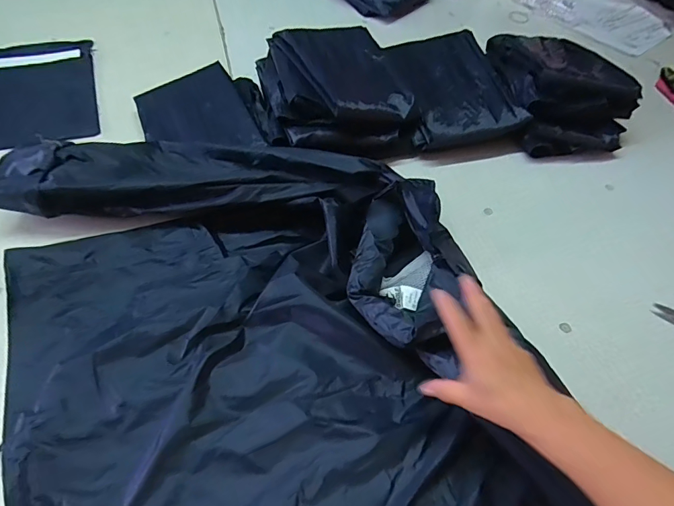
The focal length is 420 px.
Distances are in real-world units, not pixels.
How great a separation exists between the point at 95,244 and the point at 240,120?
312 mm

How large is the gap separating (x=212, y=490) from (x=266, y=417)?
0.086 meters

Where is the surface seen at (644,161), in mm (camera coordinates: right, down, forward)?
(560, -166, 765)

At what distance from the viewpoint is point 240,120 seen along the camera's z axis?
725 millimetres

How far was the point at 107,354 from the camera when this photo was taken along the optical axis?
0.495m

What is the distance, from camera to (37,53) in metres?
0.869

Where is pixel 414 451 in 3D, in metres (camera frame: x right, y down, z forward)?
(0.085, 0.219, 0.463)

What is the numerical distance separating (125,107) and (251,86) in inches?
9.56

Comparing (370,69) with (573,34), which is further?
(573,34)

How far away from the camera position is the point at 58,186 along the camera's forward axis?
0.572 meters

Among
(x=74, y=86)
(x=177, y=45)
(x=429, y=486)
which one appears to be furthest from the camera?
(x=177, y=45)

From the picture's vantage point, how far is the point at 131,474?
1.409 ft

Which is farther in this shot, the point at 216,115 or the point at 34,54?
the point at 34,54

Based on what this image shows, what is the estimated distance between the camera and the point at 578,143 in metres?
0.756

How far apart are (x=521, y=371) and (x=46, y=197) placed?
0.621m

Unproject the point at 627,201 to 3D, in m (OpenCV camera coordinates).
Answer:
(0.514, -0.091, 0.741)

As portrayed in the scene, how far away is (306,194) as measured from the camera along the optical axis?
60.0cm

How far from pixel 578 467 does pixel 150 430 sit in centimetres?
41.5

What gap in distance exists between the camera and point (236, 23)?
1.017 m

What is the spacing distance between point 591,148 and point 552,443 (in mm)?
606

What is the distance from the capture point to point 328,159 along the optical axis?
64.7cm

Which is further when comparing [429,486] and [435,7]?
[435,7]

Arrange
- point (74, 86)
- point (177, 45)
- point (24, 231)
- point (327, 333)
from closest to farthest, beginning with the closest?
point (327, 333)
point (24, 231)
point (74, 86)
point (177, 45)
